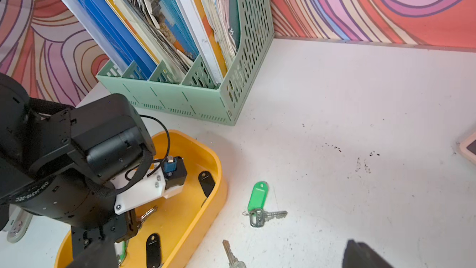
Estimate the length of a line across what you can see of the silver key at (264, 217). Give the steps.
Actual size: about 4.6 cm
Opposite edges: (249, 217), (282, 217)
Size in the image = 282 - 249 = 33 px
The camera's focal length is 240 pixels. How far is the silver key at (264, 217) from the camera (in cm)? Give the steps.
Depth = focal length * actual size / size in the image = 240 * 4.6 / 33 = 33.5 cm
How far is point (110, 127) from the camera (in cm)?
22.1
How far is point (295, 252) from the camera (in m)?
0.31
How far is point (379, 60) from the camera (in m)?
0.44
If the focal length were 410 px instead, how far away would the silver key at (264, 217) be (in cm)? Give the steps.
Depth = focal length * actual size / size in the image = 410 * 4.6 / 33 = 57.2 cm
